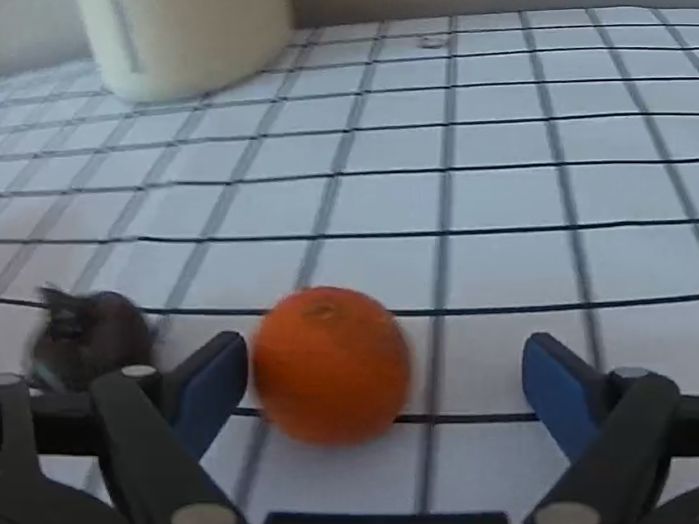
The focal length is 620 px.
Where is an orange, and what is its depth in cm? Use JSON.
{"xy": [331, 366], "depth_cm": 12.4}
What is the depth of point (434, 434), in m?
0.15
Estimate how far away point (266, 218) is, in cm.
24.5
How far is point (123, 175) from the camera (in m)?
0.29
